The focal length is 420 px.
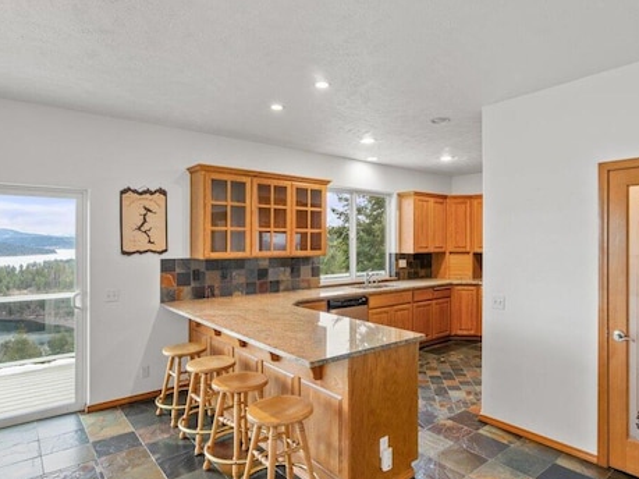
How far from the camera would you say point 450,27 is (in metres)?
2.12

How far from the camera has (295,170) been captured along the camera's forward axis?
16.6 ft

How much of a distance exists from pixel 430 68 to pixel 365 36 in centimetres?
61

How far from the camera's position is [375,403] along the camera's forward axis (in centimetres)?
241

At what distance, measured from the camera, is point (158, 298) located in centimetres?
414

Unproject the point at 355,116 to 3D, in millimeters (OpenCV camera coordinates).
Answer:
(329, -1087, 3679)

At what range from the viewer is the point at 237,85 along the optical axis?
119 inches

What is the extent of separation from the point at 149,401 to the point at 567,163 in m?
4.05

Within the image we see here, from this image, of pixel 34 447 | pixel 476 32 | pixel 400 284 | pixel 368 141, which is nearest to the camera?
pixel 476 32

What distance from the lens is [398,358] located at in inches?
99.7

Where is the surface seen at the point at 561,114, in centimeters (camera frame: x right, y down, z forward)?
(171, -88, 283)

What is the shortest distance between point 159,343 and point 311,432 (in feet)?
6.98

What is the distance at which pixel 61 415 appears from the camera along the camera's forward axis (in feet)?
12.2

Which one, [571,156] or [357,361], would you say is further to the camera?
[571,156]

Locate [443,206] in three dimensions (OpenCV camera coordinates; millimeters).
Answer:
(1980, -520, 6517)

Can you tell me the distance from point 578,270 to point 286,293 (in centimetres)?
305

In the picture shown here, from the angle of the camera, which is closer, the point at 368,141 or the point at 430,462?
the point at 430,462

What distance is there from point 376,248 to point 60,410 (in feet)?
13.7

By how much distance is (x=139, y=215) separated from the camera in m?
4.03

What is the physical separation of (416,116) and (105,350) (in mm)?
3449

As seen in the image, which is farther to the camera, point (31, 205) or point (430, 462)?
point (31, 205)

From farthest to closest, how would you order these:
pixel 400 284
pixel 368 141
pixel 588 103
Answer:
pixel 400 284
pixel 368 141
pixel 588 103

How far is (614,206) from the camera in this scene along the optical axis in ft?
8.40
